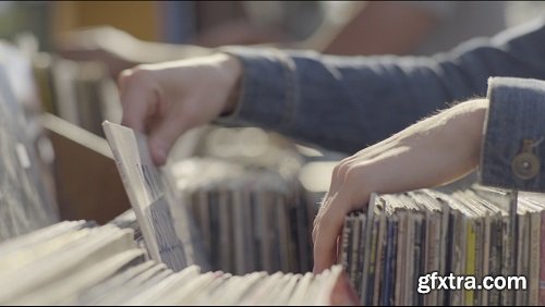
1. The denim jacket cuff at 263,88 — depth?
~192.6 cm
